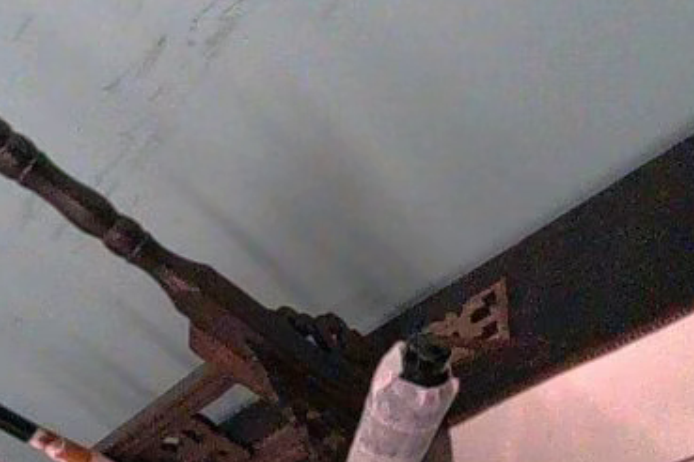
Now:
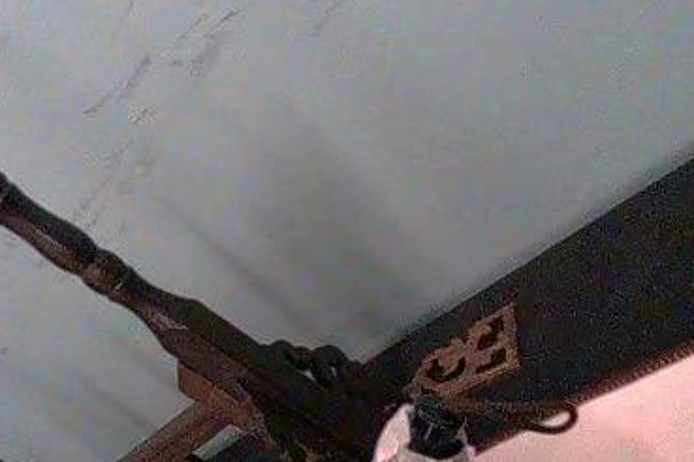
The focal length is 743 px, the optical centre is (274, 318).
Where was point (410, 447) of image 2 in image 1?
[403, 377]
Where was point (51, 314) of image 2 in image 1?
[64, 285]
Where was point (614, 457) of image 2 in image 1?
[594, 419]
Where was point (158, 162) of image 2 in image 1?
[171, 139]
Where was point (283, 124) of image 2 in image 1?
[290, 105]
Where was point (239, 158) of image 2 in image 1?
[248, 136]
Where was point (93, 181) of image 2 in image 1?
[107, 156]
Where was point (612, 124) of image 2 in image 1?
[602, 110]
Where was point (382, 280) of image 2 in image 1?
[382, 257]
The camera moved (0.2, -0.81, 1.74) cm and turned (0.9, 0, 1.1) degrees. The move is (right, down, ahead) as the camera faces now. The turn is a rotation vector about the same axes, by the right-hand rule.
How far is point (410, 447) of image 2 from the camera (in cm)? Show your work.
In image 1: (403, 377)
Lens distortion: small
Without the rotation = (403, 377) rotated by (-0.9, 0, -1.1) degrees = (404, 386)
Parallax in y = 386 - 447 = -61 px
Pixels from centre = 386 - 318 = 68 px
Depth = (focal length × move down - pixels from centre × move ahead) / parallax = (743 × (-0.81) - 68 × 1.74) / (-61) = (-601.83 - 118.32) / (-61) = -720.15 / (-61) = 11.8 cm
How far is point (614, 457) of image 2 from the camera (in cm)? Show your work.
In image 1: (594, 419)
Lens distortion: small
Without the rotation = (594, 419) rotated by (-0.9, 0, -1.1) degrees = (597, 425)
Parallax in y = 425 - 457 = -32 px
Pixels from centre = 425 - 318 = 107 px
Depth = (focal length × move down - pixels from centre × move ahead) / parallax = (743 × (-0.81) - 107 × 1.74) / (-32) = (-601.83 - 186.18) / (-32) = -788.01 / (-32) = 24.6 cm
